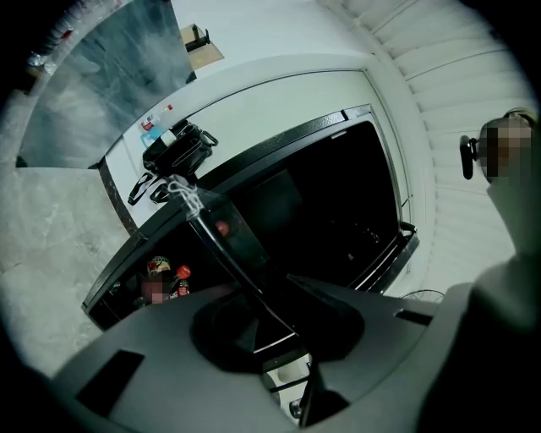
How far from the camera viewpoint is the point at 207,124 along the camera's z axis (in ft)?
2.262

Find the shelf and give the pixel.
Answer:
(228, 232)

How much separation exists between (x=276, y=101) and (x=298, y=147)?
922mm

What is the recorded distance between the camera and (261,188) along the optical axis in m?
0.495

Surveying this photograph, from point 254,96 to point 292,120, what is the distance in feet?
1.074

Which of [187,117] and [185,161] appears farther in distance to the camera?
[187,117]

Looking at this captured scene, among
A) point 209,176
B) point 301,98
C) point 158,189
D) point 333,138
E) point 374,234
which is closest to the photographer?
point 209,176

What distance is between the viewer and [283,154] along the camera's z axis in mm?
173

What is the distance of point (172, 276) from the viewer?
0.239m

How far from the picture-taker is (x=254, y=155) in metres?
0.164

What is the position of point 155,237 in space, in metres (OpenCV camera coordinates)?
(-0.173, 0.033, 0.150)

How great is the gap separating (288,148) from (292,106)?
93.5 cm

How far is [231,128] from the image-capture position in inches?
28.58

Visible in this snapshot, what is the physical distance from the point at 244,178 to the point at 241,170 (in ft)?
0.041

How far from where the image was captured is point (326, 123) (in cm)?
17.8

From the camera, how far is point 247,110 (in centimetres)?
72.4

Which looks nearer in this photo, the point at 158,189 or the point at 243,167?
the point at 243,167

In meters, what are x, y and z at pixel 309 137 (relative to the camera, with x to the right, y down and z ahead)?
(0.059, -0.122, 0.177)
